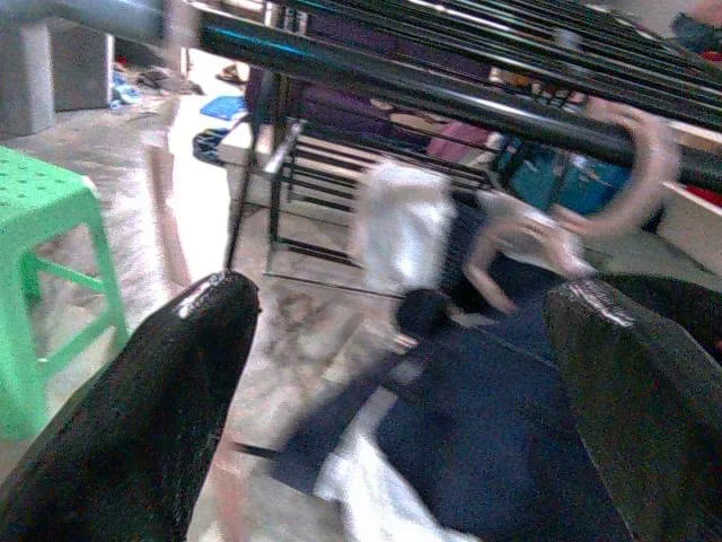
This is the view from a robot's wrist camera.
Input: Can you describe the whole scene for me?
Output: Two shiny black gripper fingers frame a blurred view of a room with a mottled grey floor. A green stool stands on the left, dark metal bars run across the top, and dark blue and white cloth fills much of the lower right. Behind them are a dark metal rack and assorted items in purple, teal and other colours.
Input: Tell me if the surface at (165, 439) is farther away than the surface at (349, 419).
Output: no
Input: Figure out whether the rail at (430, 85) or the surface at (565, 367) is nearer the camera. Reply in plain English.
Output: The surface at (565, 367) and the rail at (430, 85) differ in depth, and the closer of them is the surface at (565, 367).
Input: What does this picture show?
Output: It shows a blurry, cluttered indoor space with a green plastic stool, dark metal bars and dark blue and white fabric, seen between two glossy black gripper fingers.
